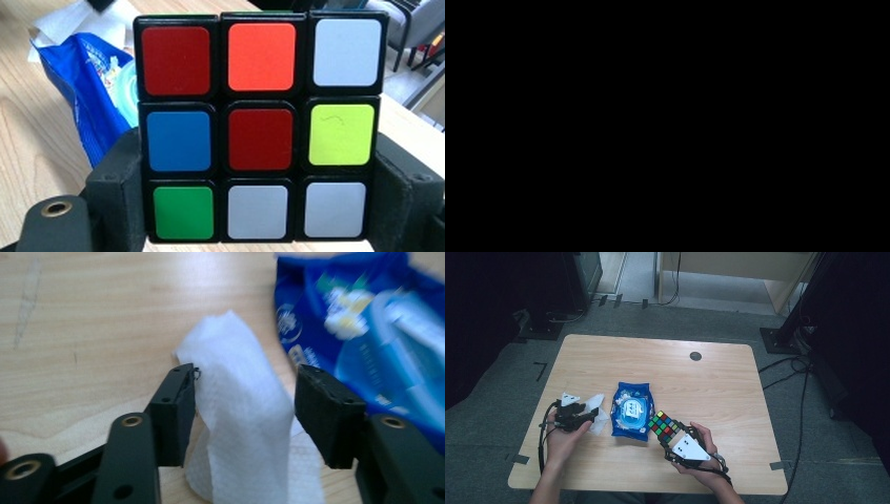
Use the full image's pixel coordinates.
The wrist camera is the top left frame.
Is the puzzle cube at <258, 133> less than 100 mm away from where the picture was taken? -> yep
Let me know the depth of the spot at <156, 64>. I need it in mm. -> Its depth is about 75 mm.
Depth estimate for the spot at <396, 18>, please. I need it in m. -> Roughly 2.963 m from the viewpoint.
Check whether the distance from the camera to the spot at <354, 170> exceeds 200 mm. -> nope
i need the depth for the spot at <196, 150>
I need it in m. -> Depth: 0.079 m.
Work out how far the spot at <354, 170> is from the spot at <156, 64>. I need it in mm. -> Straight line: 55 mm.
